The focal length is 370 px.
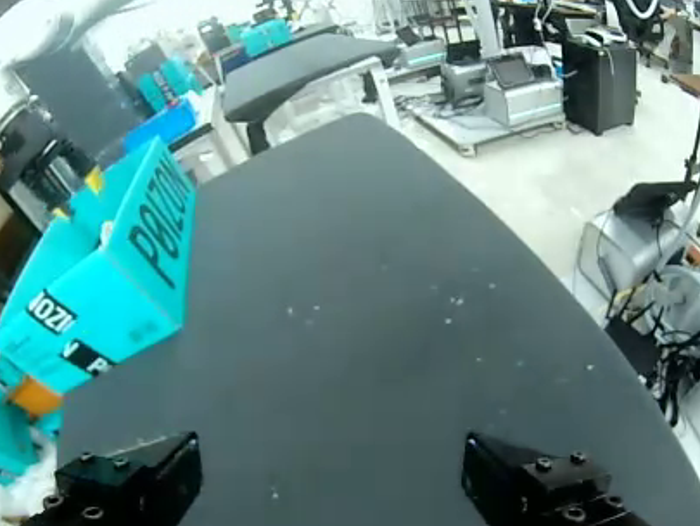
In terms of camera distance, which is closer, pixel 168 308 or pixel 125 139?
pixel 168 308

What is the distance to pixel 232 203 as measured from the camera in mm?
626

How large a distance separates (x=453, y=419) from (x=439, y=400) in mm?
21

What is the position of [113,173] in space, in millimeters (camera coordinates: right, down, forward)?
(-482, -202, 628)

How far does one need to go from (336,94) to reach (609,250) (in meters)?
2.536

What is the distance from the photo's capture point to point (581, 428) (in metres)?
0.220

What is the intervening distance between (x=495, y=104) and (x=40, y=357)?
2.143 meters

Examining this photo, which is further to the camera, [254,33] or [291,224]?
[254,33]

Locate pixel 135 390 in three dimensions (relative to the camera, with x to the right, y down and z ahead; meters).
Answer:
(-0.272, 0.154, 0.385)

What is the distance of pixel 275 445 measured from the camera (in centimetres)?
28.7

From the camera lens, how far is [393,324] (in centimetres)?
34.4

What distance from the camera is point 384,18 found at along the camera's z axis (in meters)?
3.774

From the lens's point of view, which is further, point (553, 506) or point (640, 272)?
point (640, 272)

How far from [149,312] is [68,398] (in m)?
0.240

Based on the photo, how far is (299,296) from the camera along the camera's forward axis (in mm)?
407

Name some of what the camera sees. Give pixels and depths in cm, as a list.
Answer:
- shoebox [104,286]: 35.4 cm

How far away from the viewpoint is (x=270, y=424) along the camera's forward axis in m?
0.304

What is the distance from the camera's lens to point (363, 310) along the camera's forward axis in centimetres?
36.7
